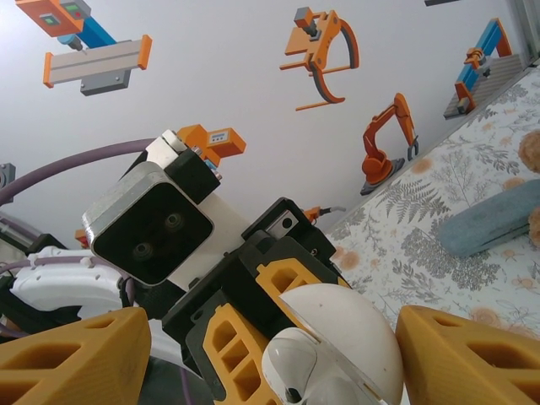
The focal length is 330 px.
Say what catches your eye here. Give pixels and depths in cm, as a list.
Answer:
- earbud [291,364]: 9.9 cm
- lid [350,333]: 8.6 cm

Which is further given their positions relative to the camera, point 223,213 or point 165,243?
point 223,213

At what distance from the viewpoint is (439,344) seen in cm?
7.2

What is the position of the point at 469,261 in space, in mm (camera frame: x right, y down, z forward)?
(284, 86, 471)

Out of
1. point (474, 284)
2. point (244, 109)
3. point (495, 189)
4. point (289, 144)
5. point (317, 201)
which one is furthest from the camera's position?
point (317, 201)

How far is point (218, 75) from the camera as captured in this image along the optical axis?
1.969 ft

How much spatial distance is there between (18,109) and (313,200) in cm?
58.1

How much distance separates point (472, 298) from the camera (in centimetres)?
43.7

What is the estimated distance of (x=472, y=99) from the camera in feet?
2.395

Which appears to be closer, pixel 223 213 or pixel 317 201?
pixel 223 213

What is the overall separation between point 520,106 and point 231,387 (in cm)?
70.8

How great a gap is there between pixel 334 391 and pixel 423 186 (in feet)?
1.960

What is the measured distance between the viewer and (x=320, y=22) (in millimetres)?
594

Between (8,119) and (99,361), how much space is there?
2.174 feet

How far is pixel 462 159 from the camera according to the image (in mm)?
601

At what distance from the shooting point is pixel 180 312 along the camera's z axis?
164mm

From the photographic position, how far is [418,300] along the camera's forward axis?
483mm

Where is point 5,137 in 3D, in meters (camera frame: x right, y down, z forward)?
(-0.460, -0.111, 0.571)
